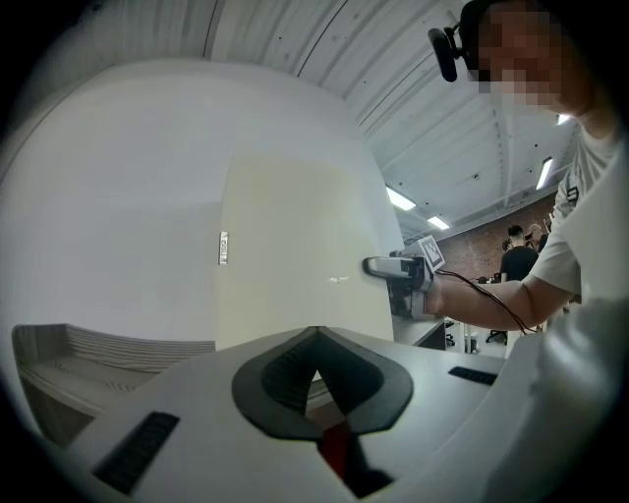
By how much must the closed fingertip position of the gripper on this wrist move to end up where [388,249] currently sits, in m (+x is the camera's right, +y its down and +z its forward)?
(0.261, -0.059, 0.398)

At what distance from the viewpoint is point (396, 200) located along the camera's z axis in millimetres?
1906

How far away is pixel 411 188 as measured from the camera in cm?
232.3

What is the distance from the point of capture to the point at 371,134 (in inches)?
52.98

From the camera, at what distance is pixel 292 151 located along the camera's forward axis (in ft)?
1.42

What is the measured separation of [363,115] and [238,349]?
1.83 metres

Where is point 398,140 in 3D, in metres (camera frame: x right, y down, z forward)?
(1.006, -1.322, 1.406)

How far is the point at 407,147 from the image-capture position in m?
1.32

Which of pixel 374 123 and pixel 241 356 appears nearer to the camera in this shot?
pixel 241 356

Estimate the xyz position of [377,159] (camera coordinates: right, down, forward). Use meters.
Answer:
(0.844, -1.221, 1.720)

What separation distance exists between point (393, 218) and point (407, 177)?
83.65 inches

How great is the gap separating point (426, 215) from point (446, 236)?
2.23m

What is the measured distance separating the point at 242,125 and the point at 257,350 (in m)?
0.60

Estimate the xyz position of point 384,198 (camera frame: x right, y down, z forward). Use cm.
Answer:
(31.6, -23.4, 61.5)

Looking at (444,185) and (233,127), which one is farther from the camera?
(444,185)

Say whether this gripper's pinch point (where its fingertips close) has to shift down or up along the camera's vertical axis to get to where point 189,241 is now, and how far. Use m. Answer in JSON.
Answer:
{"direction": "up", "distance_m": 0.071}

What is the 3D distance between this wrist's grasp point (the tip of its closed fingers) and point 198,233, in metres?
0.28

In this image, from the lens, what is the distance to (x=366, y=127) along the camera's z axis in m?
1.27

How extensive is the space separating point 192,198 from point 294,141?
390mm

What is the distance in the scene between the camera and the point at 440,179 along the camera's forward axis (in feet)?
6.62

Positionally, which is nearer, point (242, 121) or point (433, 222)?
point (242, 121)

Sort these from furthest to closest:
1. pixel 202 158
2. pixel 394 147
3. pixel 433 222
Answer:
pixel 433 222 > pixel 394 147 > pixel 202 158

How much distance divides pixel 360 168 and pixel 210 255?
65.5 cm

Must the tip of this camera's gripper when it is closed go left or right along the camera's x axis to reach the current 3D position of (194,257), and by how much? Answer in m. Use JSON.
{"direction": "left", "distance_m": 0.230}

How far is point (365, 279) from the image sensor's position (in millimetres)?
233

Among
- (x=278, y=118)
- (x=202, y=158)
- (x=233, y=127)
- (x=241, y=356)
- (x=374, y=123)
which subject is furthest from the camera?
(x=374, y=123)

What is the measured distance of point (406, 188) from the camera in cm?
232.3
